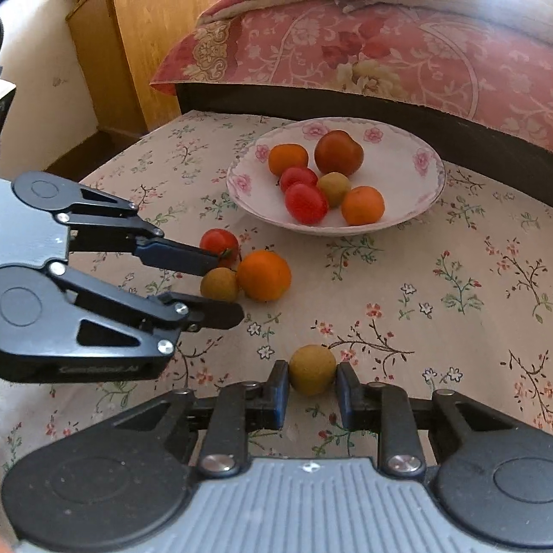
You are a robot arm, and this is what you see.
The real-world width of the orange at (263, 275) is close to 34 millimetres.
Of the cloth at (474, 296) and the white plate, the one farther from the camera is the white plate.
